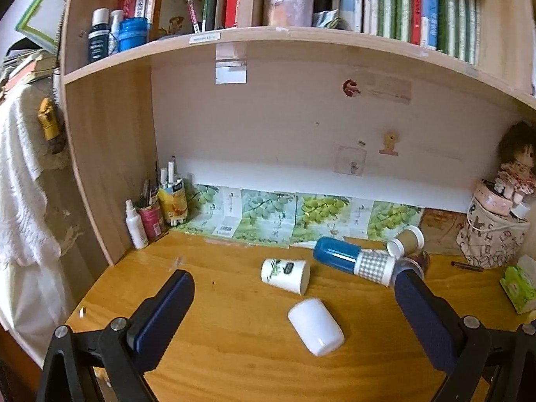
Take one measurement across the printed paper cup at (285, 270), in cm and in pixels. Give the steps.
Real size ≈ 6.2 cm
Edge pixels: (280, 288), (290, 259)
Apparent size = √((290 − 280)² + (288 − 259)²) = 31 px
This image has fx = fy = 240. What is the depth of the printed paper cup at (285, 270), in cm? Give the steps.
Distance from the camera = focal length × real size / apparent size = 240 × 6.2 / 31 = 48.0 cm
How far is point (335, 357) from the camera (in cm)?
34.6
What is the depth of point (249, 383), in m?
0.296
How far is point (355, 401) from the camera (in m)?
0.269
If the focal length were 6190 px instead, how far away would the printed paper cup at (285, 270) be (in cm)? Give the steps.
Distance from the camera = focal length × real size / apparent size = 6190 × 6.2 / 31 = 1238.0 cm
